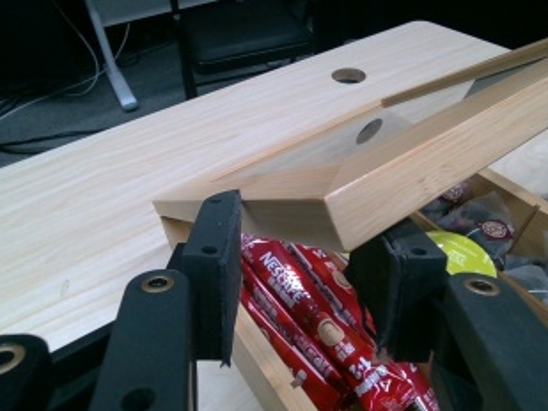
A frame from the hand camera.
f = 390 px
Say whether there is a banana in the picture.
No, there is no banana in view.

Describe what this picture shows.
A black two-fingered gripper is at the partly open lid of a wooden box on a pale wooden table, with red packets and other items inside the box.

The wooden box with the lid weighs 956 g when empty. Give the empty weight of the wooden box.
956 g

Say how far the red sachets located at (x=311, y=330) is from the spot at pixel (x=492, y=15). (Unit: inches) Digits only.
52.8

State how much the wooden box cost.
The photo doesn't show what the box cost, so I can't tell.

